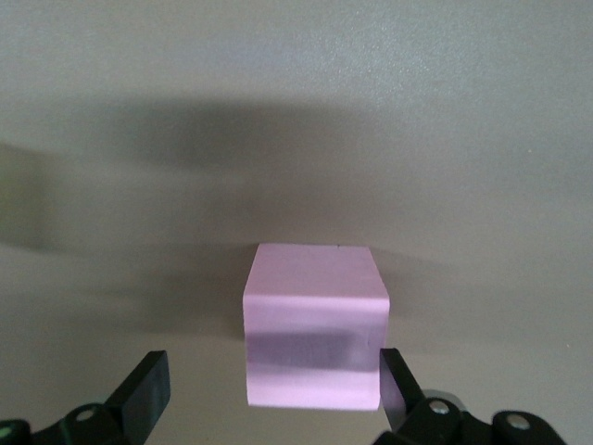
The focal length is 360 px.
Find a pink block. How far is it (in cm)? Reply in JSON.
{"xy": [316, 300], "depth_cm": 15.3}
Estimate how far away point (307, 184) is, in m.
0.19
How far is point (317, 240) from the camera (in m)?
0.20
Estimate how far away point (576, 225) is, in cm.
19.1
